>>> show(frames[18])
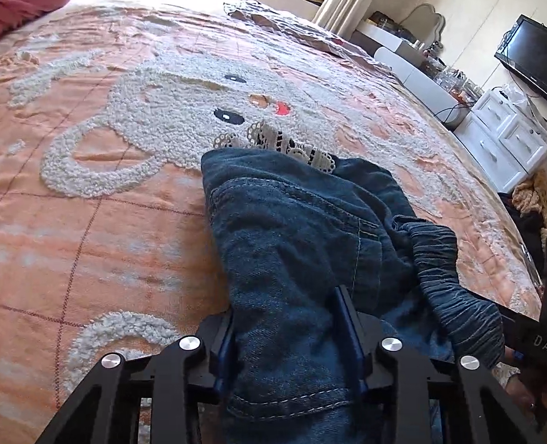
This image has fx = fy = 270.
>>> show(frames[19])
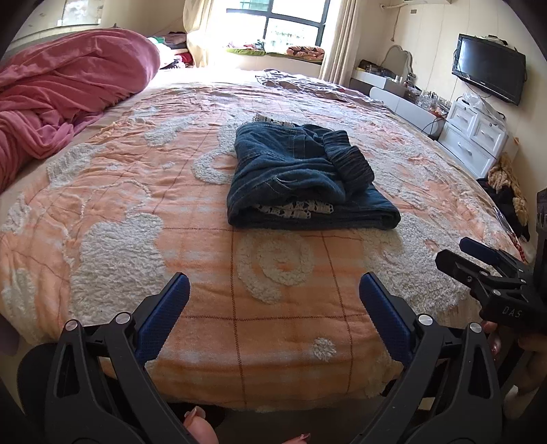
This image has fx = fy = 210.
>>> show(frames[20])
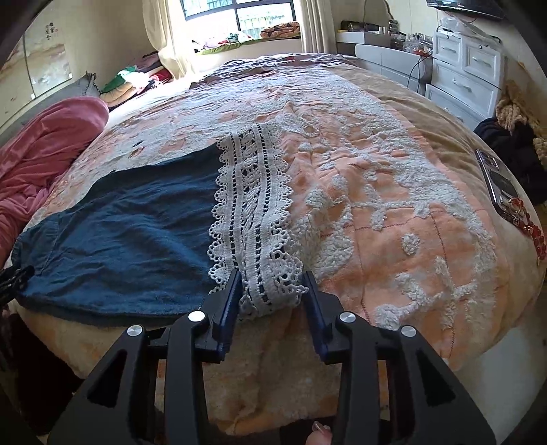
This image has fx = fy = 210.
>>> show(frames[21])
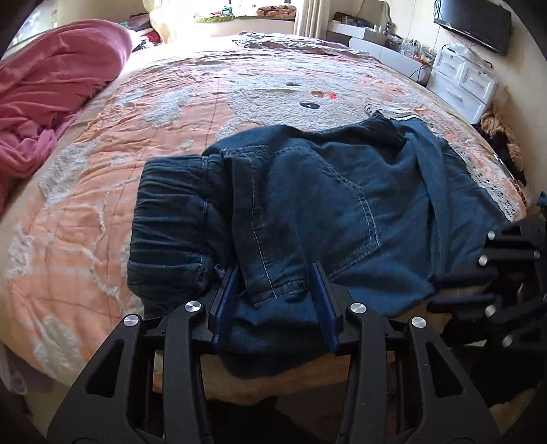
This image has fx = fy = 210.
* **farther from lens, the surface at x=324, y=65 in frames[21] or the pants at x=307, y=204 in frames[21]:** the surface at x=324, y=65 in frames[21]
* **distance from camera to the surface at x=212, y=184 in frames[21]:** 113 millimeters
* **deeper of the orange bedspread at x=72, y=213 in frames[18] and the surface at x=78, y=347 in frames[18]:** the orange bedspread at x=72, y=213 in frames[18]
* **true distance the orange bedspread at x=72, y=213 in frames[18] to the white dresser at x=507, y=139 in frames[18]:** 1614 millimeters
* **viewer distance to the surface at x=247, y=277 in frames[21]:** 106 millimeters
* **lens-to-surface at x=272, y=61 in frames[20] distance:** 863 millimeters
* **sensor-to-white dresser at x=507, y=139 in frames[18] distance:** 942 millimeters
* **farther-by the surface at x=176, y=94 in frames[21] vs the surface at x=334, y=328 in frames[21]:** 260 millimeters
